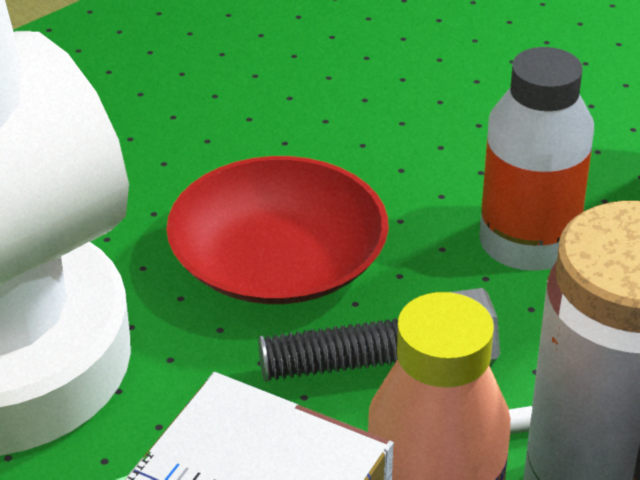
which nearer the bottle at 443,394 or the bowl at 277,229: the bottle
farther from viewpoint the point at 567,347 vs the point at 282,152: the point at 282,152
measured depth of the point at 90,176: 61.0 cm
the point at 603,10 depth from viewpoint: 90.1 cm
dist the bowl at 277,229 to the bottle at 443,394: 25.7 cm
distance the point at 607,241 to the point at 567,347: 3.9 cm
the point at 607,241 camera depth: 54.5 cm
